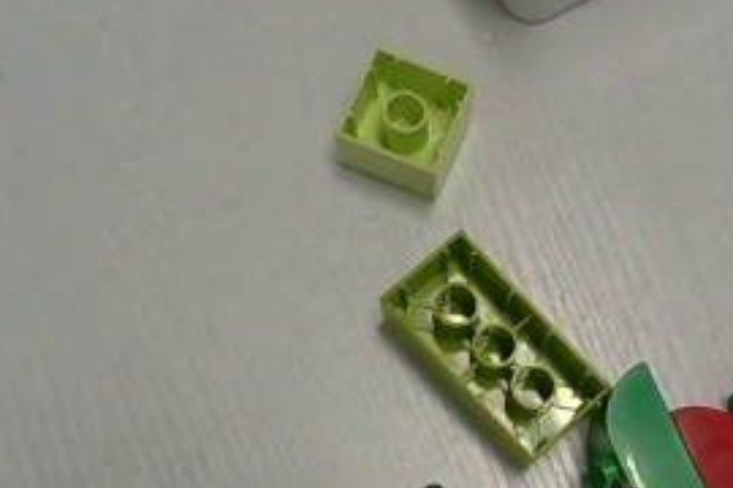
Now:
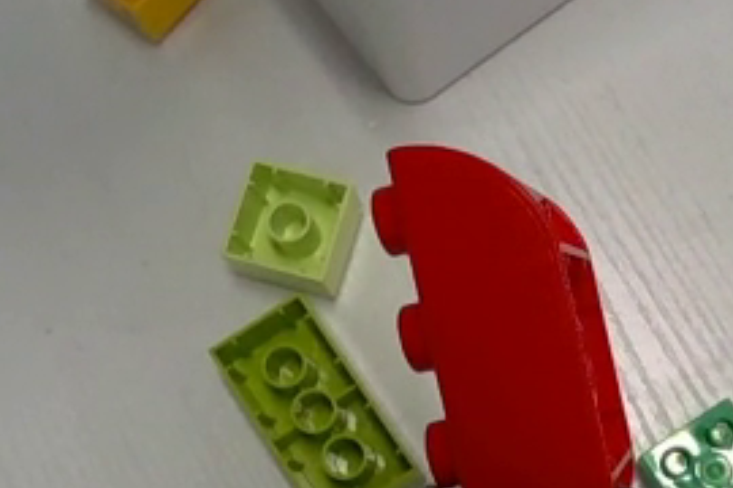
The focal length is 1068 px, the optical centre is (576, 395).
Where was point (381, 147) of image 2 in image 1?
[493, 61]
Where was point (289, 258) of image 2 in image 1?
[398, 150]
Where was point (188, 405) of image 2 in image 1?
[275, 285]
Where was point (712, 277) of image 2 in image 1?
out of view
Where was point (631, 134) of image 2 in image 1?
out of view
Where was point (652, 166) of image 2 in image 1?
out of view
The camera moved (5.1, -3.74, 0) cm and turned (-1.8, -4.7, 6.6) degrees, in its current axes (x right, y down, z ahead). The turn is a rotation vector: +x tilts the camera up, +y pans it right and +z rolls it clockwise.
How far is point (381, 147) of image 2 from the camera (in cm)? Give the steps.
Same point in image 1: (493, 61)
Lens distortion: small
Without the rotation = (493, 61) rotated by (1.8, 4.7, -6.6) degrees = (540, 32)
Parallax in x = 540 - 381 = 159 px
Pixels from centre = 540 - 576 = -36 px
Depth = (focal length * move right - pixels from centre * move ahead) / parallax = (1068 * 5.1 - (-36) * 0) / 159 = (5446.8 - 0) / 159 = 5446.8 / 159 = 34.3 cm
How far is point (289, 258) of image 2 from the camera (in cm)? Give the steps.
Same point in image 1: (398, 150)
Lens distortion: small
Without the rotation = (398, 150) rotated by (1.8, 4.7, -6.6) degrees = (457, 135)
Parallax in x = 457 - 289 = 168 px
Pixels from centre = 457 - 576 = -119 px
Depth = (focal length * move right - pixels from centre * move ahead) / parallax = (1068 * 5.1 - (-119) * 0) / 168 = (5446.8 - 0) / 168 = 5446.8 / 168 = 32.4 cm
